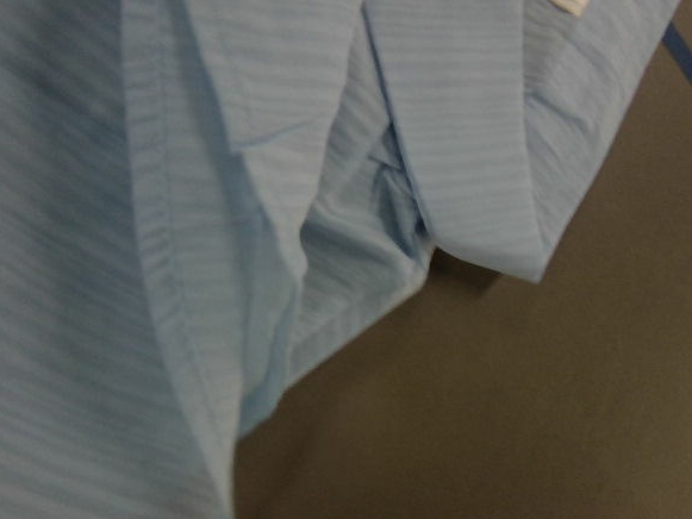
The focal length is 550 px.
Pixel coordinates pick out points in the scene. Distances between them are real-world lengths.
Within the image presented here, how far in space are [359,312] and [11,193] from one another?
0.340 ft

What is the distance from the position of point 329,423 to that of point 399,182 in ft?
0.269

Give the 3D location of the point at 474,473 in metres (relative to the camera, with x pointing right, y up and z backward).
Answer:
(0.048, -0.079, -0.203)

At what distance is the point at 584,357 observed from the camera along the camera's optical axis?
221mm

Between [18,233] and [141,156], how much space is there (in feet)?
0.119

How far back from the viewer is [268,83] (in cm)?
15.5

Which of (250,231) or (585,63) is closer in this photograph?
(250,231)

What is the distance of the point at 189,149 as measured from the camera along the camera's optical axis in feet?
0.494

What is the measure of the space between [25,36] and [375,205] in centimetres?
10.5

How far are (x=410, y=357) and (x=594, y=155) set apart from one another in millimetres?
109

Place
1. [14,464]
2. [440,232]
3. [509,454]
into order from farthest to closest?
[509,454], [440,232], [14,464]

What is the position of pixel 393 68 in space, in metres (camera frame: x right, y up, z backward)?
(0.015, 0.061, -0.177)

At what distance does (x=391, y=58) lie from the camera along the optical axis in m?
0.177

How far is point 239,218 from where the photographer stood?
6.07 inches

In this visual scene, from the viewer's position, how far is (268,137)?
0.154 m

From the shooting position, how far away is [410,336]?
0.189 meters

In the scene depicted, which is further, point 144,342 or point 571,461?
point 571,461

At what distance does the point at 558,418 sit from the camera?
218 mm

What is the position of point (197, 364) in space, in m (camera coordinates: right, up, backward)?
(-0.042, -0.030, -0.155)

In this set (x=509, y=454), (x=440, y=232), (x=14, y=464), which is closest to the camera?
(x=14, y=464)

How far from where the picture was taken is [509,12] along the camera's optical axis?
194 millimetres

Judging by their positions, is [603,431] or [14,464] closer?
[14,464]

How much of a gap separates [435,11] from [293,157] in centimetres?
7.4
